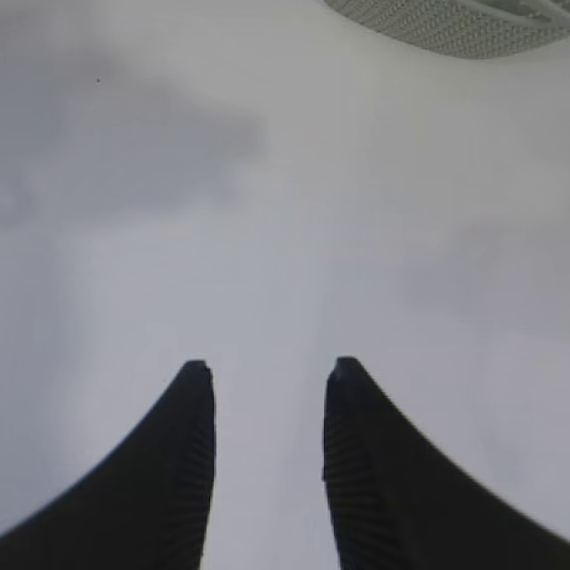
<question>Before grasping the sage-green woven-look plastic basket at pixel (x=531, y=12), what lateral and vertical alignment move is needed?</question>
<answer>Right: 11.9 centimetres, up: 5.7 centimetres</answer>
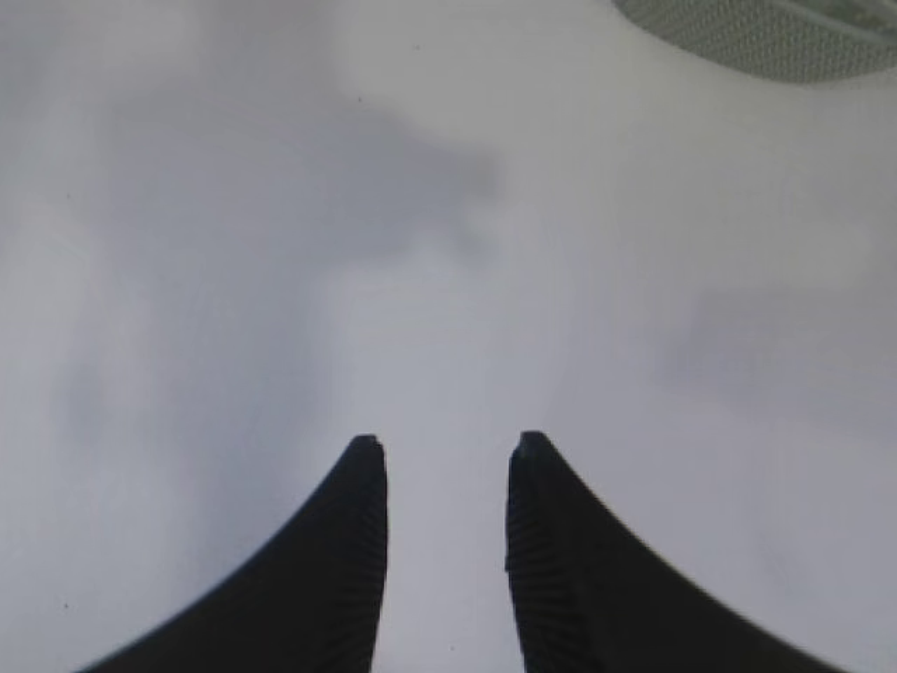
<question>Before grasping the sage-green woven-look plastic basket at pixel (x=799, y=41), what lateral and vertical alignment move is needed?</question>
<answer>Right: 14.7 centimetres, up: 5.6 centimetres</answer>
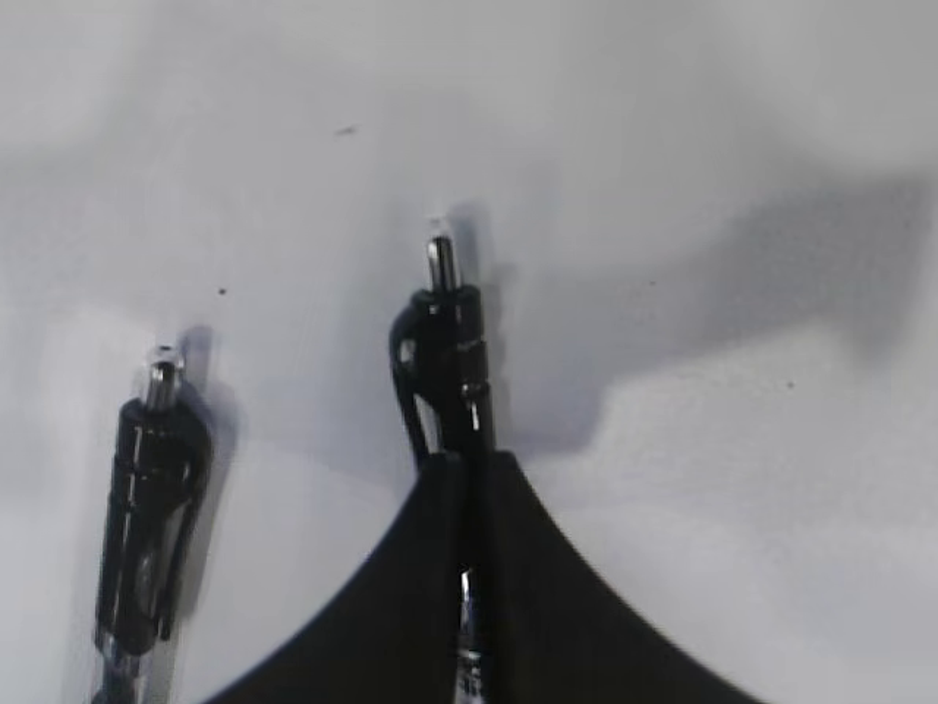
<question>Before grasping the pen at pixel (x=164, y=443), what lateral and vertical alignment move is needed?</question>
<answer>Left: 5.1 centimetres, up: 0.4 centimetres</answer>
